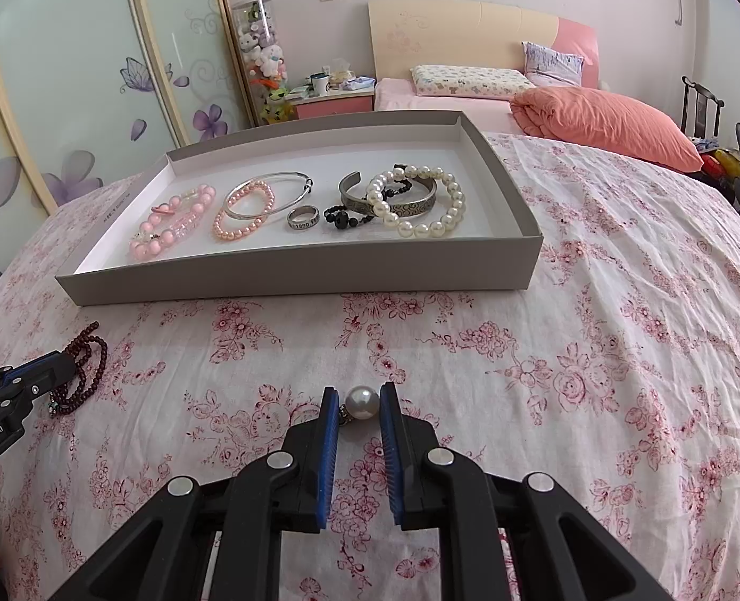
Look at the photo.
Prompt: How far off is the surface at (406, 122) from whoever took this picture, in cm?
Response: 28

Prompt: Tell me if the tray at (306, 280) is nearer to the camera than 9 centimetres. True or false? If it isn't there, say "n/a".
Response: false

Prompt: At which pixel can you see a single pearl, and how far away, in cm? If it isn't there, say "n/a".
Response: (361, 402), 12 centimetres

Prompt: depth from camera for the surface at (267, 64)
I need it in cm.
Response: 150

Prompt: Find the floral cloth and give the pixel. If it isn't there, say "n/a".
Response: (599, 368)

